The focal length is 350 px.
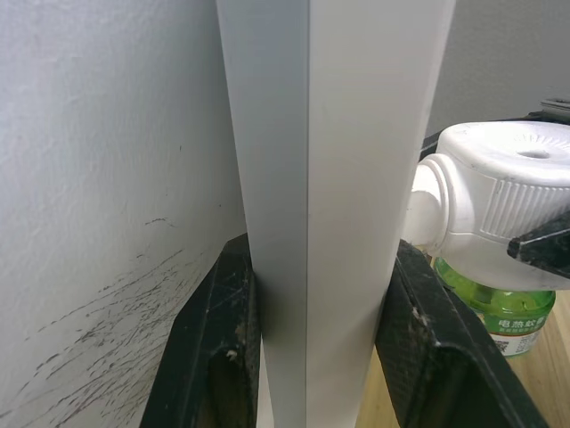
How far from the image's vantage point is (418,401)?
6.3cm

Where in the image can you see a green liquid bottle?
[504,308]

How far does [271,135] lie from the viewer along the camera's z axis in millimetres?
55

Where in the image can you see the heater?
[498,205]

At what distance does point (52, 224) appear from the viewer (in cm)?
7.3

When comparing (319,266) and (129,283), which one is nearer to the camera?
(319,266)

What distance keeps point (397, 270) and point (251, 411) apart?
3.9cm

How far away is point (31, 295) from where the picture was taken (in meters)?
0.075

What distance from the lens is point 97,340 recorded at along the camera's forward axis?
3.63 inches

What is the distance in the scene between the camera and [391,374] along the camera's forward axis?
71mm

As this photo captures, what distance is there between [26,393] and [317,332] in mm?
70

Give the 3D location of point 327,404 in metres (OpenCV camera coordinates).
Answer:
(0.011, 0.050, 0.092)

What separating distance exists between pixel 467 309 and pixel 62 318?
8.8cm

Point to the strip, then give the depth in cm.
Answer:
[337,178], 5.5 cm

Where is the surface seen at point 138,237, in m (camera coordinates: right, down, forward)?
(-0.038, 0.006, 0.092)

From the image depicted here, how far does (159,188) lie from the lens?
0.298ft

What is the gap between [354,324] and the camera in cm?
7.3

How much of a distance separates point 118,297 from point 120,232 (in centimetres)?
1.9

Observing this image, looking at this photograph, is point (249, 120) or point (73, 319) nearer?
point (249, 120)

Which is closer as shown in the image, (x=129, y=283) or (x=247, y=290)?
(x=247, y=290)
